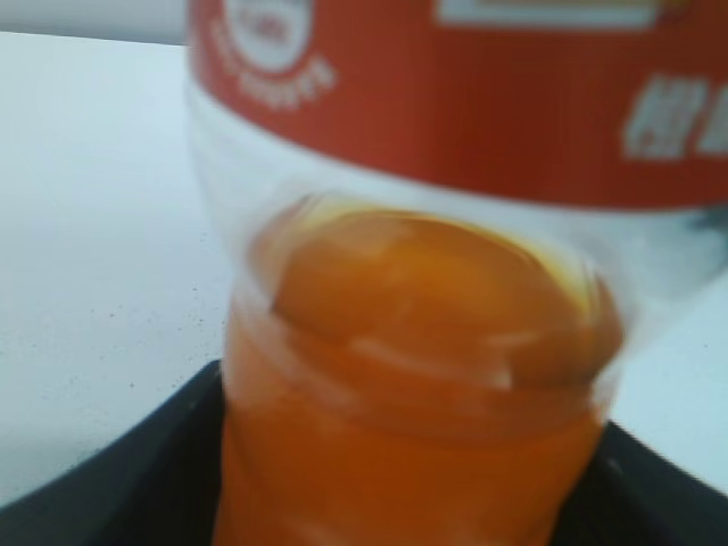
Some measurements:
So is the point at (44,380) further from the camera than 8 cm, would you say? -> yes
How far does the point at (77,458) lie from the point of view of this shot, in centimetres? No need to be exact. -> 14 cm
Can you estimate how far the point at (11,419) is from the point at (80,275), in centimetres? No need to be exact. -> 6 cm
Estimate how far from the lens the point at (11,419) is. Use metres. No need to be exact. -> 0.15 m
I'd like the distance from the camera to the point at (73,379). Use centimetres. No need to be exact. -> 16 cm
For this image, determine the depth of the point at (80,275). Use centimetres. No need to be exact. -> 20 cm
